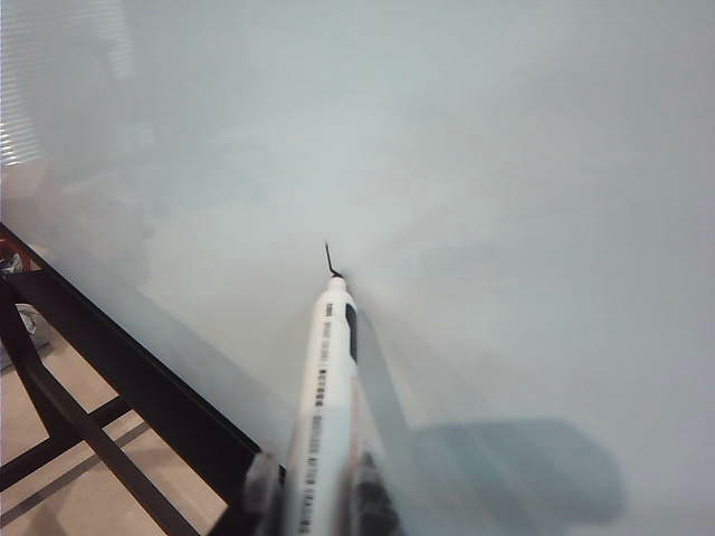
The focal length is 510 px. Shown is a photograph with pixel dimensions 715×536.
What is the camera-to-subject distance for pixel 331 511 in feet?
0.262
